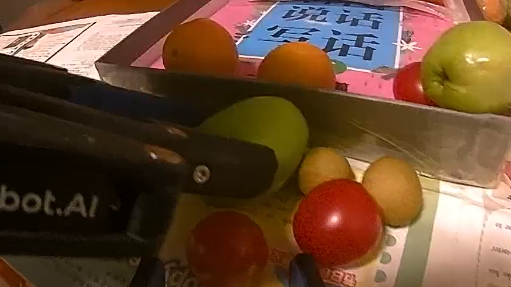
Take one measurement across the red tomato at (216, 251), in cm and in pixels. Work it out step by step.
Actual size ≈ 2.8 cm
Endpoints: (186, 251), (268, 251)
Size in the image = 268 − 186 = 82 px
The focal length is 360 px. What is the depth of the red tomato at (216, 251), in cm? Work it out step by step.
Distance from the camera = focal length × actual size / size in the image = 360 × 2.8 / 82 = 12.3 cm
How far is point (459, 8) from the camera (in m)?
0.241
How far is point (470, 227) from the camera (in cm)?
12.5
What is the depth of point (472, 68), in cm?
10.7
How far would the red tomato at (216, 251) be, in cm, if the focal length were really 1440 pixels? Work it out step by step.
Distance from the camera = focal length × actual size / size in the image = 1440 × 2.8 / 82 = 49.2 cm
